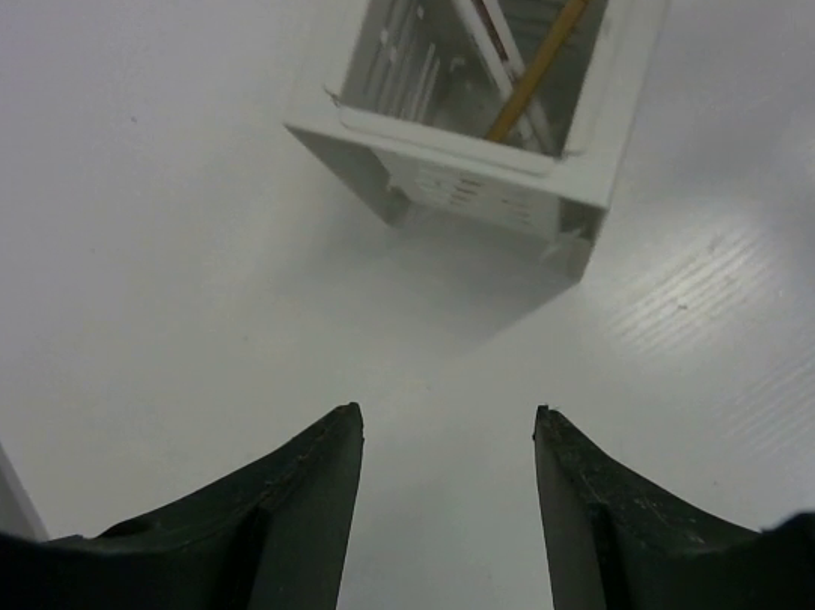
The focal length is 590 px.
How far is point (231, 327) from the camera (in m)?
0.320
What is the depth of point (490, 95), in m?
0.285
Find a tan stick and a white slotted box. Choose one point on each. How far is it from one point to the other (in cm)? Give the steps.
Tan stick: pixel (570, 20), depth ≈ 20.0 cm
White slotted box: pixel (396, 100), depth ≈ 23.0 cm
Gap in the image plane ≈ 6.5 cm
Depth gap = 23.0 - 20.0 = 3.0 cm
Distance = sqrt(gap in the image plane^2 + depth gap^2) = sqrt(6.5^2 + 3.0^2) = 7.2 cm
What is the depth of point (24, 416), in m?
0.335
